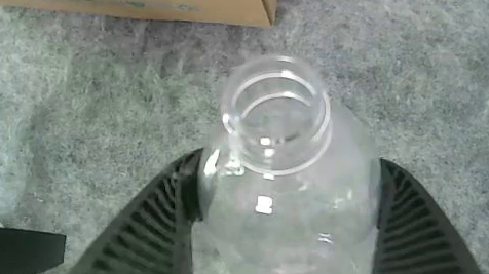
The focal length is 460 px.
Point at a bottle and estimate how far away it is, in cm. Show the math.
Position in the image: (289, 172)
Edges: (200, 198), (378, 198)
Span in the image = 378 - 200 = 178 px
True span: about 4.7 cm
Distance = focal length * true span / span in the image = 460 * 4.7 / 178 = 12.1 cm
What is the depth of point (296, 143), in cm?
11.6
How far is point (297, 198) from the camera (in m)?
0.119
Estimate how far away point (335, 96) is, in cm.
23.4
